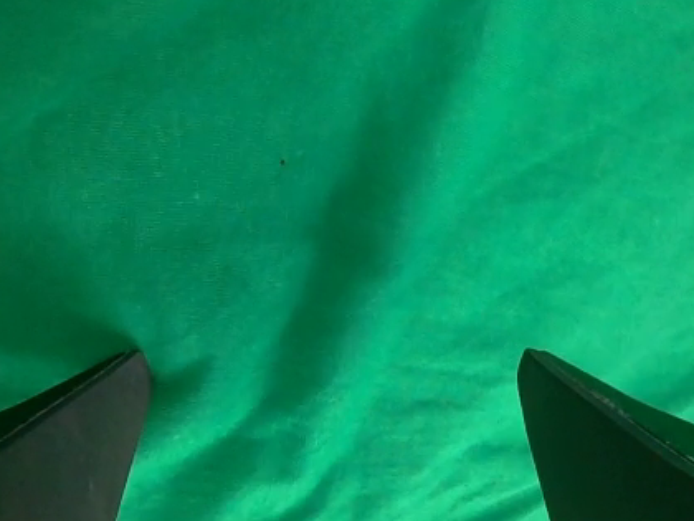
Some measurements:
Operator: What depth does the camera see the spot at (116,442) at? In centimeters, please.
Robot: Looks like 13.0 centimeters.
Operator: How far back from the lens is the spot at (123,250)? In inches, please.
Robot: Approximately 5.1 inches.
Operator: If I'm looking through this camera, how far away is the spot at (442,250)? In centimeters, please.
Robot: Looks like 17.0 centimeters.
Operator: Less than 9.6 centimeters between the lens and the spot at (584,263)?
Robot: no
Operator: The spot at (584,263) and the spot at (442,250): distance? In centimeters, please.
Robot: I'd say 5.6 centimeters.
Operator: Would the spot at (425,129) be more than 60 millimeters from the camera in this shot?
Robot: yes
